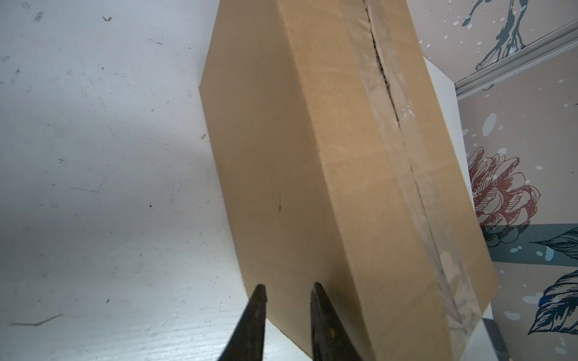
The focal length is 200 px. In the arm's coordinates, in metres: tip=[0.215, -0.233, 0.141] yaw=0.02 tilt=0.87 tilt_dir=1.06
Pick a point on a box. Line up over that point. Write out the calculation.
Box: at (348, 203)
Where the gripper would land: (218, 260)
Gap right in the picture ≈ 0.015 m
Gap up in the picture ≈ 0.037 m
Picture right, in the arm's axes = (cos(yaw), sin(yaw)) = (cos(0.02), sin(0.02)) = (1.000, 0.020)
Picture up, in the arm's axes = (-sin(yaw), cos(yaw)) = (-0.020, 1.000)
Move = gap right × picture right + gap up × picture up = 0.015 × (1.000, 0.020) + 0.037 × (-0.020, 1.000) = (0.014, 0.037) m
Goal = tip + move = (0.215, -0.233) + (0.014, 0.037) = (0.229, -0.196) m
Length of the move = √(0.014² + 0.037²) = 0.040 m
Lined up to begin with (within 0.02 m)? 0.040 ≥ 0.02, so no
